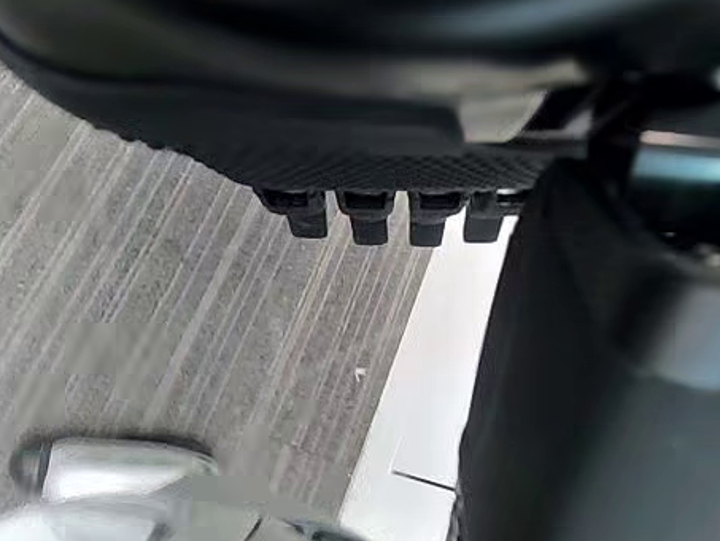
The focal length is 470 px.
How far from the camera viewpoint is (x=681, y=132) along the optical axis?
45 mm

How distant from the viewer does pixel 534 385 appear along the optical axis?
0.163 ft

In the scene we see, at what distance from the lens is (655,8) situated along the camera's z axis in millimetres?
42

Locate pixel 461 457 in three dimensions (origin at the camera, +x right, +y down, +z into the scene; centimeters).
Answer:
(1.5, 2.8, 6.7)

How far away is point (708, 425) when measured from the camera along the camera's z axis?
0.126 ft

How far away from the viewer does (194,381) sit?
22.80 inches

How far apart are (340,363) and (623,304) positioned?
642 millimetres

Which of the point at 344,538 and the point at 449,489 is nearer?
the point at 344,538

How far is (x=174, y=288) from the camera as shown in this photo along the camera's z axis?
23.34 inches

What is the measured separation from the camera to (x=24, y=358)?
516mm

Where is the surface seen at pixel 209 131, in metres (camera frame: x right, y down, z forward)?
(-0.019, -0.018, 0.065)

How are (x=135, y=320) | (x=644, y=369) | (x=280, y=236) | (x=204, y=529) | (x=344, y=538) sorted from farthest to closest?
(x=280, y=236) → (x=135, y=320) → (x=344, y=538) → (x=204, y=529) → (x=644, y=369)

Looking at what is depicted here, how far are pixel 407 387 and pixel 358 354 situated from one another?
0.301ft

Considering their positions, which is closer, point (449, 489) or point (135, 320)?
point (449, 489)

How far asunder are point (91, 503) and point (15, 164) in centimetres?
59.7

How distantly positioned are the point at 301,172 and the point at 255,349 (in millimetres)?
567

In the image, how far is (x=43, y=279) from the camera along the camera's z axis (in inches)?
21.30

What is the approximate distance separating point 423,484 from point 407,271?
1.132ft

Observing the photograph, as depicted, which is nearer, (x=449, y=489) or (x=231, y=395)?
(x=449, y=489)

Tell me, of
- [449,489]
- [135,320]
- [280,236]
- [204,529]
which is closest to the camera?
[204,529]

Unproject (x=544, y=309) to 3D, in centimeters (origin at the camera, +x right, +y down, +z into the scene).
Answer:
(2.0, 0.4, 4.9)

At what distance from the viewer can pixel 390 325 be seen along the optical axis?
717 millimetres

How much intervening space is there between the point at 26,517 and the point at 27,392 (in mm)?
529
